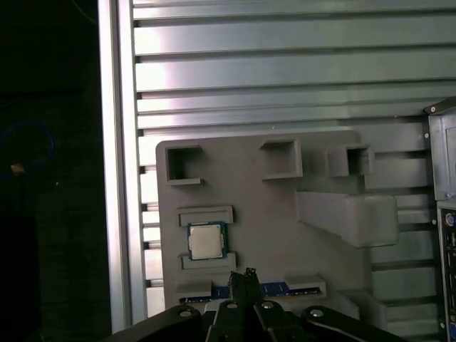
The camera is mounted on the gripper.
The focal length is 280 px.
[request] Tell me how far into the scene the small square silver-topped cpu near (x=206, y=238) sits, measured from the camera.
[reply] The camera sees the small square silver-topped cpu near (x=206, y=238) at a depth of 27.8 centimetres.
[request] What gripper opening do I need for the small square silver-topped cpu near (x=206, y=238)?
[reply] The true width of the small square silver-topped cpu near (x=206, y=238) is 3.5 centimetres.
